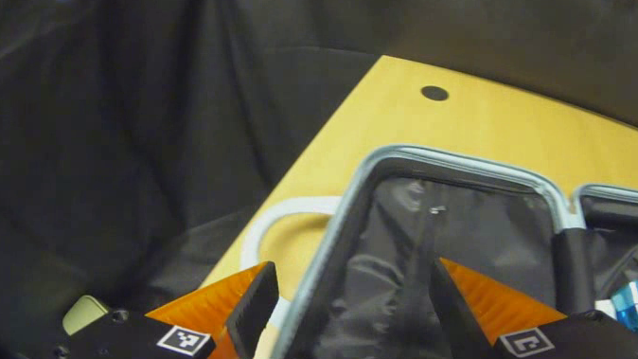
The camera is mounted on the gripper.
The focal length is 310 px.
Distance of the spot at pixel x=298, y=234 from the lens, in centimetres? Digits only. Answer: 30.5
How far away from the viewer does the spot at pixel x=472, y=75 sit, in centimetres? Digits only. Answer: 56.9
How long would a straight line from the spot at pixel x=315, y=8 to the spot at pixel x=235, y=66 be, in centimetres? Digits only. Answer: 25.3
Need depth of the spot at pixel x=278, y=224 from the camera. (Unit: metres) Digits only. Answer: 0.315
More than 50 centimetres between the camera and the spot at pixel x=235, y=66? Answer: Yes
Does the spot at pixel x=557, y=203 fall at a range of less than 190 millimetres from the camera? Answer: No
